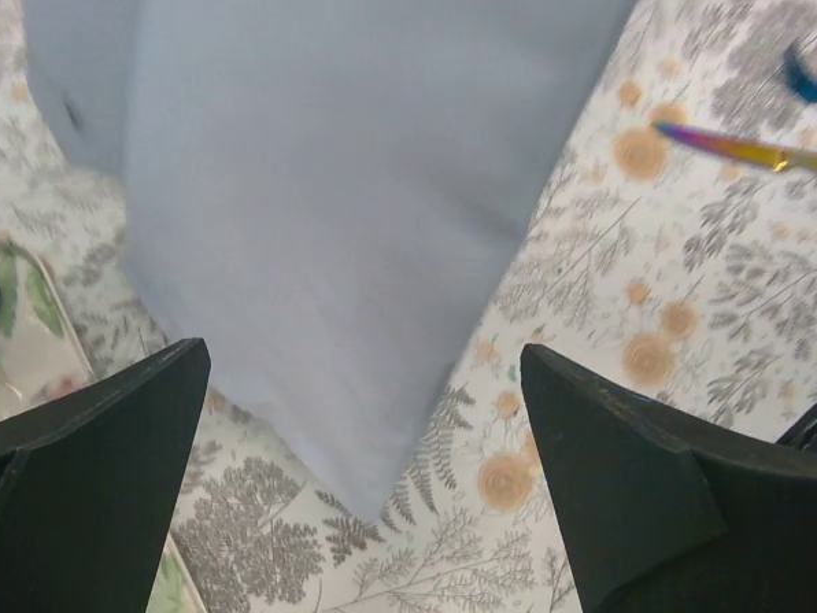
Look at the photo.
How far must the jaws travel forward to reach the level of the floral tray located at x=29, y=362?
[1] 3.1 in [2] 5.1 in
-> [2] 5.1 in
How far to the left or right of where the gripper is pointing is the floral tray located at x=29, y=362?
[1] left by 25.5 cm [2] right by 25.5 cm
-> [1] left by 25.5 cm
